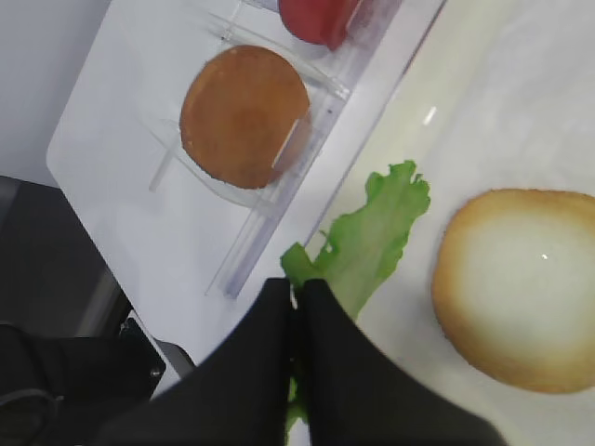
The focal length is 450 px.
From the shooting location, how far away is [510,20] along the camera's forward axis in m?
0.259

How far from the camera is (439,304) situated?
0.774 feet

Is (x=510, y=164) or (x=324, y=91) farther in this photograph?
(x=324, y=91)

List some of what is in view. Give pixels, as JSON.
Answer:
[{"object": "lettuce", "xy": [372, 240]}]

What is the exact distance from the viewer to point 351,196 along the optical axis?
290mm

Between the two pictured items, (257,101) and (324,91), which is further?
(324,91)

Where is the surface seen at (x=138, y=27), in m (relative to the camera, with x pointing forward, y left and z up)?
(0.551, 0.194, 0.219)

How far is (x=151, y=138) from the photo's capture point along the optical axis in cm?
48.7

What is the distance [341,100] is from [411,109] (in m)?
0.064

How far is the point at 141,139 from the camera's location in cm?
49.9

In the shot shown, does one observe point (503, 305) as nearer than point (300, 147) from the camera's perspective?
Yes

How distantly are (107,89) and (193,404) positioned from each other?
589mm

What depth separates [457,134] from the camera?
0.873 feet

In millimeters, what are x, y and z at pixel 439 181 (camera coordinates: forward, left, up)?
(268, -82, 16)

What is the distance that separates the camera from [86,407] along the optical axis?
390 millimetres

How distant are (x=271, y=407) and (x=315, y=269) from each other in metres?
0.068

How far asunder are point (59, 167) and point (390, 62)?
50.2 cm

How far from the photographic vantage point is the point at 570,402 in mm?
208
